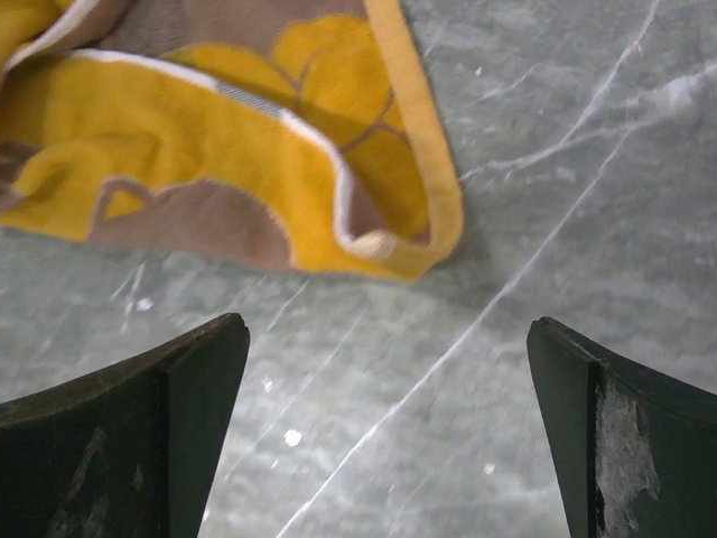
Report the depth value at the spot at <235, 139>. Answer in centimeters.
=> Its depth is about 25.1 cm.
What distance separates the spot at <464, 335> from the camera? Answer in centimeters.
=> Around 22.0 cm.
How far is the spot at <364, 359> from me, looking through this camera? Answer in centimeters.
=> Estimated at 23.6 cm.
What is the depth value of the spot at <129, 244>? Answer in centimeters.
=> I'd say 27.9 cm.
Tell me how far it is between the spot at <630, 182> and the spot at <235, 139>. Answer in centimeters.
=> Best guess: 18.7 cm.
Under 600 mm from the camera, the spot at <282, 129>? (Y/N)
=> Y
